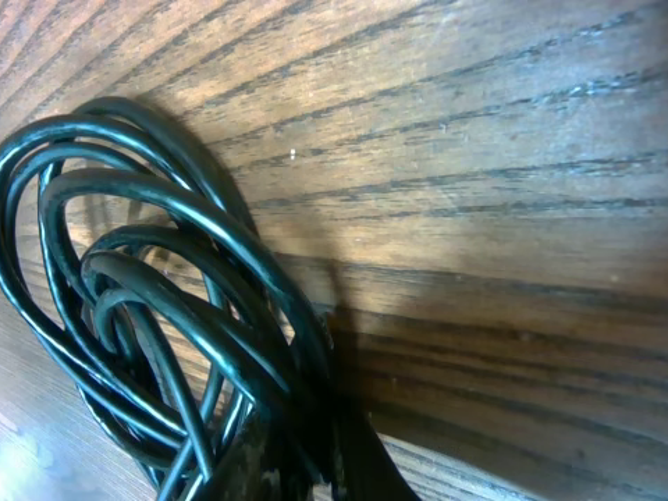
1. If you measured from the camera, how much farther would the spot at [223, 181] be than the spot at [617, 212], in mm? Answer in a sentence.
The camera's distance to the spot at [223, 181] is greater than its distance to the spot at [617, 212] by 38 mm.
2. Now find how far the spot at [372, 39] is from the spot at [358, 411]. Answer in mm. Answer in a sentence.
The straight-line distance between the spot at [358, 411] and the spot at [372, 39] is 62 mm.
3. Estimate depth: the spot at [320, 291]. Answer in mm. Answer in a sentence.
Relative to the camera, the spot at [320, 291] sits at a depth of 92 mm.
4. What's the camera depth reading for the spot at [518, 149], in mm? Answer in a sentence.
The camera sees the spot at [518, 149] at a depth of 61 mm.
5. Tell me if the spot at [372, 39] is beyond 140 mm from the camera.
no
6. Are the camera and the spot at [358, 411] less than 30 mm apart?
no
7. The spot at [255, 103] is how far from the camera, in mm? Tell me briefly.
The depth of the spot at [255, 103] is 84 mm.
